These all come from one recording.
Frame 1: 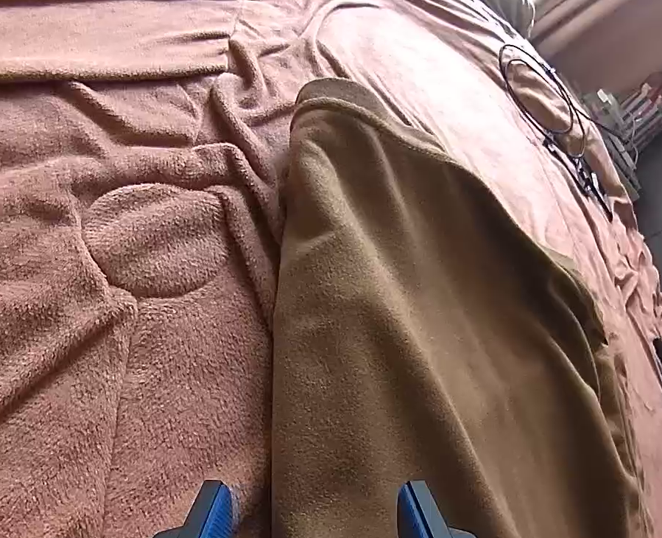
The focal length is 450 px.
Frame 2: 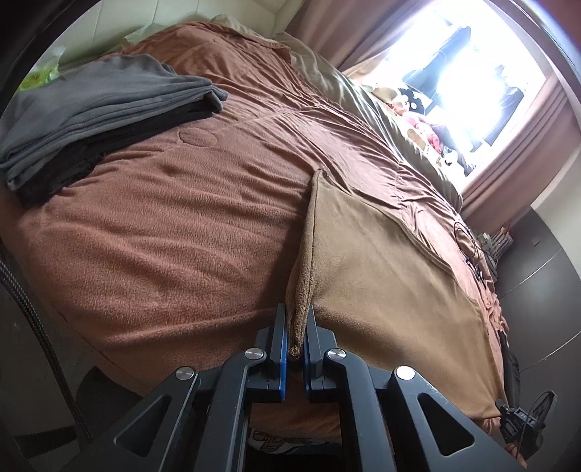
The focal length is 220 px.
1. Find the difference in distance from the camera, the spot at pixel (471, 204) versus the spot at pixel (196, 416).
1324 millimetres.
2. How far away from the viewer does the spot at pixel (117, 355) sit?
93 millimetres.
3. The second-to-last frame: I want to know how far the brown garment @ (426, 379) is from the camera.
140 millimetres.
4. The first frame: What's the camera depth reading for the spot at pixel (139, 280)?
142 millimetres.
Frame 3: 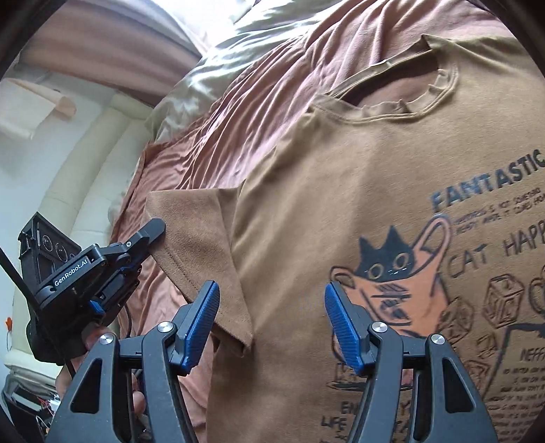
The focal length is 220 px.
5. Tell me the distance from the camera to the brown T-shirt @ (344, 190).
161 millimetres.
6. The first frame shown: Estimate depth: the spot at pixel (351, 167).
189 millimetres.
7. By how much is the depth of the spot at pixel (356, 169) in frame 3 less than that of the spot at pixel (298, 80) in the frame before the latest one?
548 millimetres.
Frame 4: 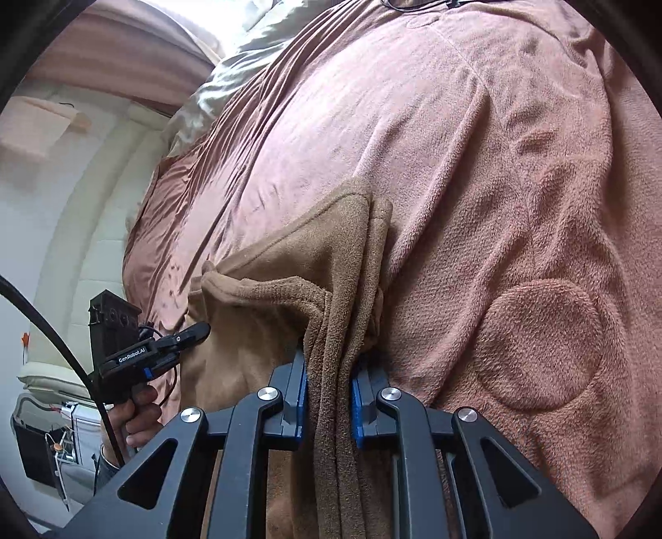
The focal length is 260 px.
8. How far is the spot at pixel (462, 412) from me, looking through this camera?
67 millimetres.
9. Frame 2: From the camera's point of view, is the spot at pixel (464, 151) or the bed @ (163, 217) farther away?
The spot at pixel (464, 151).
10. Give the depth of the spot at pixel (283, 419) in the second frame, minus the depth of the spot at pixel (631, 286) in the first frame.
-385 millimetres.
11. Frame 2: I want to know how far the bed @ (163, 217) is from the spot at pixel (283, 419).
179 millimetres.
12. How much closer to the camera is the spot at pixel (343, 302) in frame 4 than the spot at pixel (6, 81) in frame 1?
43 millimetres.
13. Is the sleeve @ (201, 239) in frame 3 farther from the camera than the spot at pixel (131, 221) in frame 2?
Yes.
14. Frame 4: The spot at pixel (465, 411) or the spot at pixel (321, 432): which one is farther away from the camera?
The spot at pixel (321, 432).
